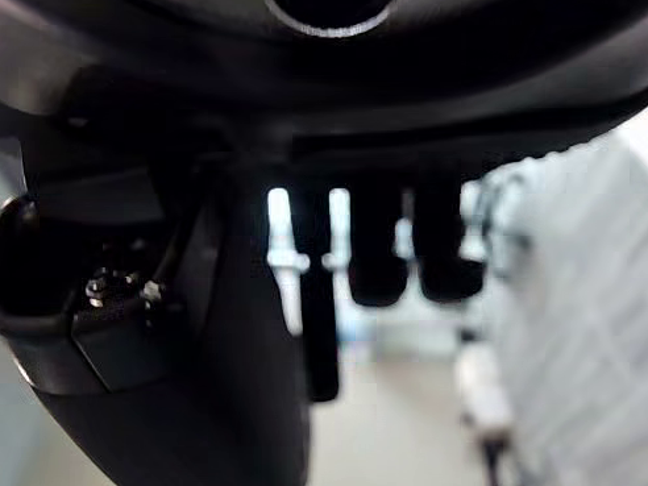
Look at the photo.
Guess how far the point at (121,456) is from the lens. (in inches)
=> 2.3 in
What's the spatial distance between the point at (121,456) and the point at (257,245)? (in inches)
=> 1.5 in
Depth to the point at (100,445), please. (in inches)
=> 2.2 in
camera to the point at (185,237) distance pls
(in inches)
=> 2.1 in
